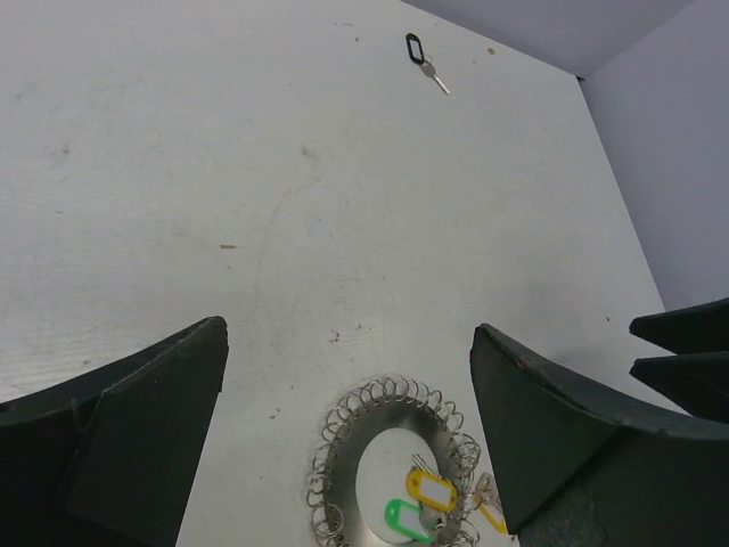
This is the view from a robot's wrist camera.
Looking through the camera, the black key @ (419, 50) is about 57 centimetres away.
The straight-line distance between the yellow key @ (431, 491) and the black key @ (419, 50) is 51 centimetres.
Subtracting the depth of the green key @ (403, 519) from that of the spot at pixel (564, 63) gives 46 centimetres.
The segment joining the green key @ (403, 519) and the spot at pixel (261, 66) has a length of 42 centimetres.
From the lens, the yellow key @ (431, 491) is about 37 centimetres away.
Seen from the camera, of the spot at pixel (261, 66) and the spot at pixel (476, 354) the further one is the spot at pixel (261, 66).
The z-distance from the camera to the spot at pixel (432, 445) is 39 centimetres.
